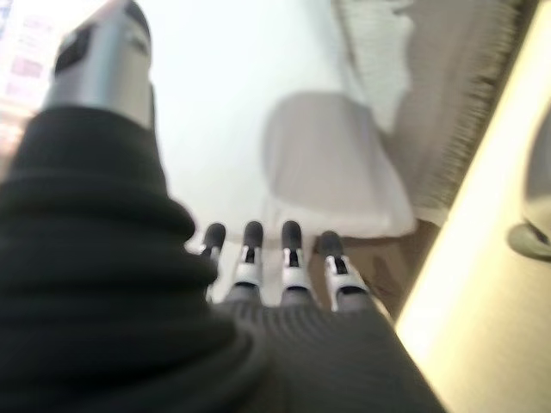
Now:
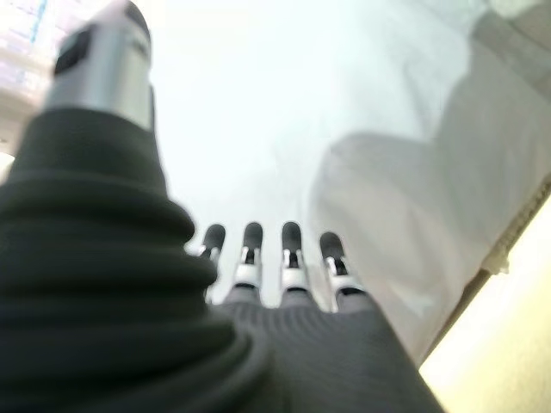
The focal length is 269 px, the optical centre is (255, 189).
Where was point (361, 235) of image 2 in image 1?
[322, 208]
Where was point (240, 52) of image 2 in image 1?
[194, 65]
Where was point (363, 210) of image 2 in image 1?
[321, 185]
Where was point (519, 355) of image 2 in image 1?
[480, 301]
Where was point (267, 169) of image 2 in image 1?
[233, 164]
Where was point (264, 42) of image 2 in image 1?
[215, 54]
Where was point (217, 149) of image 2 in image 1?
[185, 155]
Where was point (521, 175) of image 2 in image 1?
[444, 139]
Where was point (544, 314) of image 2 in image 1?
[493, 260]
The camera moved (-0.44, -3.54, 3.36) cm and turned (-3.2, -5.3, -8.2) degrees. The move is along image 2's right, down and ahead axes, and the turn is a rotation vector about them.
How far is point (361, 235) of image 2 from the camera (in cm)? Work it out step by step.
Same point in image 1: (322, 208)
Lens distortion: small
With the camera's turn undone = (322, 208) rotated by (3.2, 5.3, 8.2) degrees = (346, 205)
Parallax in y = 205 - 235 = -30 px
Pixels from centre = 205 - 189 = 16 px
Depth = (focal length × move down - pixels from centre × move ahead) / parallax = (269 × (-3.54) - 16 × 3.36) / (-30) = (-952.26 - 53.76) / (-30) = -1006.02 / (-30) = 33.5 cm
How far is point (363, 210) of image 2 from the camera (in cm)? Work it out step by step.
Same point in image 1: (321, 185)
Lens distortion: small
With the camera's turn undone = (321, 185) rotated by (3.2, 5.3, 8.2) degrees = (349, 181)
Parallax in y = 181 - 210 = -29 px
Pixels from centre = 181 - 189 = -8 px
Depth = (focal length × move down - pixels from centre × move ahead) / parallax = (269 × (-3.54) - (-8) × 3.36) / (-29) = (-952.26 - (-26.88)) / (-29) = -925.38 / (-29) = 31.9 cm
